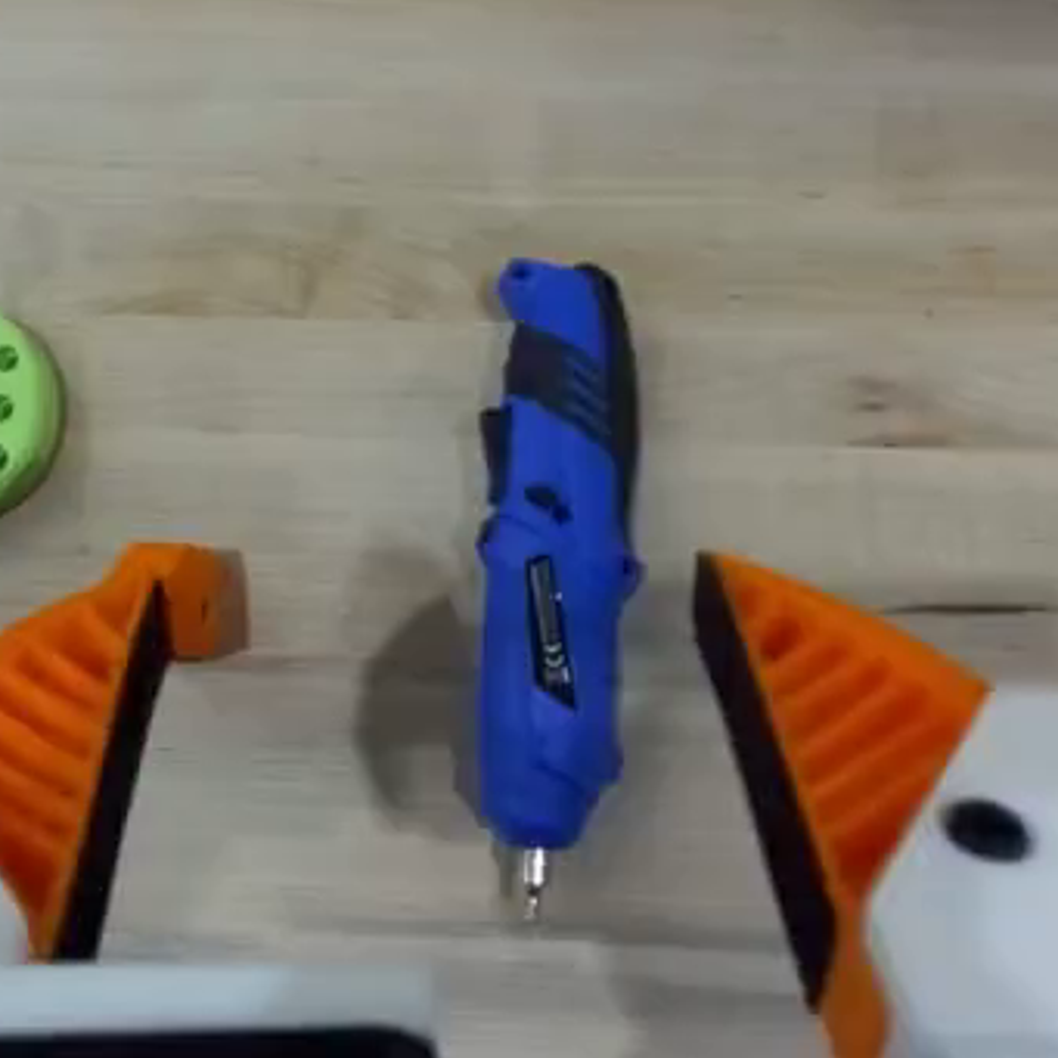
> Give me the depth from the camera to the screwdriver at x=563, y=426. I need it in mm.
386mm
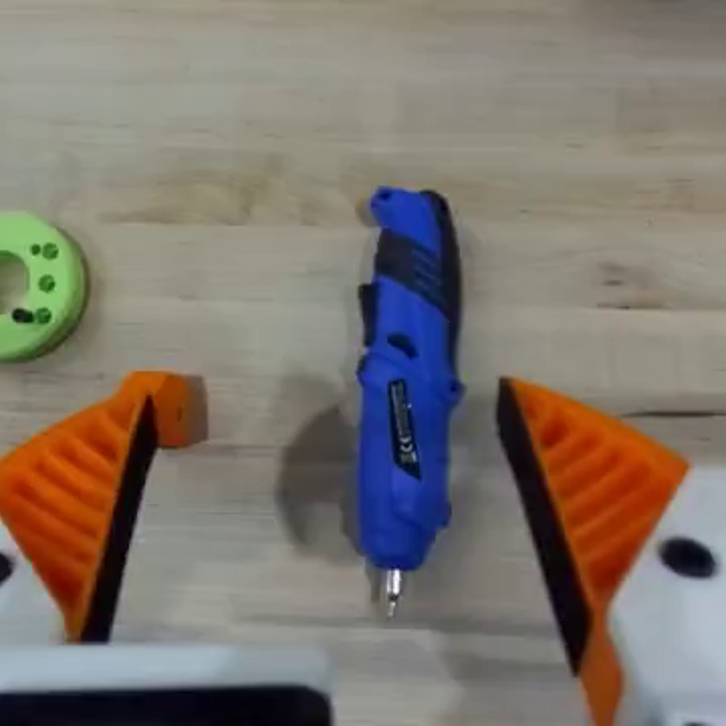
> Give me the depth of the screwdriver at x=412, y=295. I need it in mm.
386mm
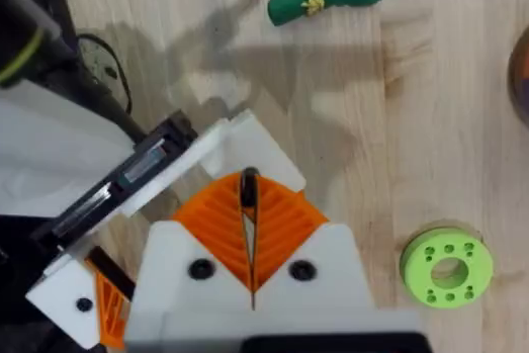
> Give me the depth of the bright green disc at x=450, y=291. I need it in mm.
386mm
